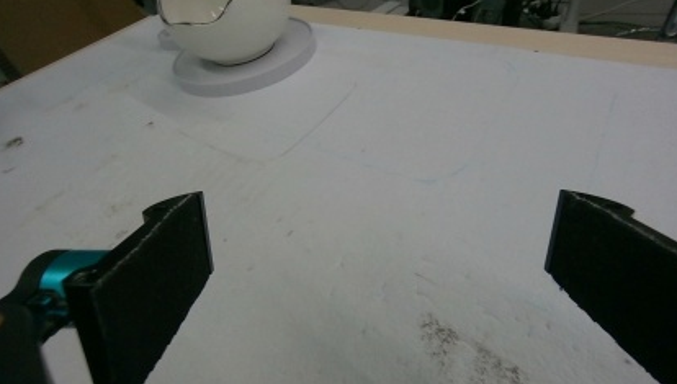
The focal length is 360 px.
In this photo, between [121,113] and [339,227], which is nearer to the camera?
[339,227]

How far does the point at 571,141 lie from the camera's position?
0.249 metres

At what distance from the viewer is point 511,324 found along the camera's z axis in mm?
172

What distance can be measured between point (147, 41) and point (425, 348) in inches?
21.94

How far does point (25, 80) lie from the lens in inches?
19.35

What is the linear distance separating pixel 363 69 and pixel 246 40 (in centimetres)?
12.1

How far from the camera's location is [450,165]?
0.825ft

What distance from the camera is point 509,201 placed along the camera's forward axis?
0.222 m

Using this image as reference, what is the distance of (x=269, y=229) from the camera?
0.237 meters

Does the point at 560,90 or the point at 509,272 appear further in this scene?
the point at 560,90

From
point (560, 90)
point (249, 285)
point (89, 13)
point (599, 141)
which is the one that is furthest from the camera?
point (89, 13)

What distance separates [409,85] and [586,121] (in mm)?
144

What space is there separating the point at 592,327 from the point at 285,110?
27.7 centimetres

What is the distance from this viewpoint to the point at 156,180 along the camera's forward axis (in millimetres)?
292

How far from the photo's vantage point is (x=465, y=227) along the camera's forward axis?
0.214 metres

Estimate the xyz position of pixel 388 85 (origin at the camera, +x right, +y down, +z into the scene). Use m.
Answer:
(0.047, -0.100, 0.335)

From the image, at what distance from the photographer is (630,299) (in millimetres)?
68

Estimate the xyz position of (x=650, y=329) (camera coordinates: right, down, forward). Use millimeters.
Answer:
(56, 25, 64)

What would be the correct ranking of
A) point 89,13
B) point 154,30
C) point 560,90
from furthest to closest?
point 89,13
point 154,30
point 560,90

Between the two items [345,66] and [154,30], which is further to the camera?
[154,30]

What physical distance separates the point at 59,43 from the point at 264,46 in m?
1.446

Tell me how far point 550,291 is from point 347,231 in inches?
4.53

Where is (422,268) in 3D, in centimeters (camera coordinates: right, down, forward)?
(4.7, 4.3, 20.0)
